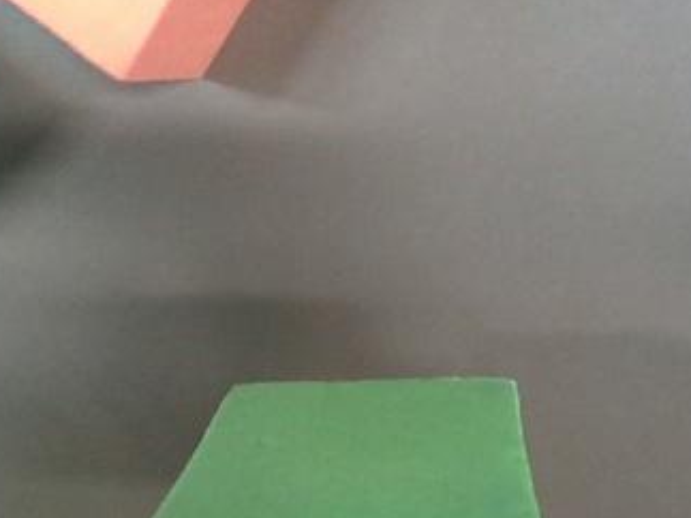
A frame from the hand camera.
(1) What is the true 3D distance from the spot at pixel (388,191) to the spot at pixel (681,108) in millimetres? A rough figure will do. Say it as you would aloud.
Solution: Ninety-eight millimetres.
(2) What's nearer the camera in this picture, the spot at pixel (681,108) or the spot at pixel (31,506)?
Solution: The spot at pixel (681,108).
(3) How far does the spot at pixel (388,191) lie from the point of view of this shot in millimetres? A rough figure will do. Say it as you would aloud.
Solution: Two hundred seventy-seven millimetres.
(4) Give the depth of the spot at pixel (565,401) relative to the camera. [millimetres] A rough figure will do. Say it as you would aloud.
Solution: Two hundred eighty-one millimetres.
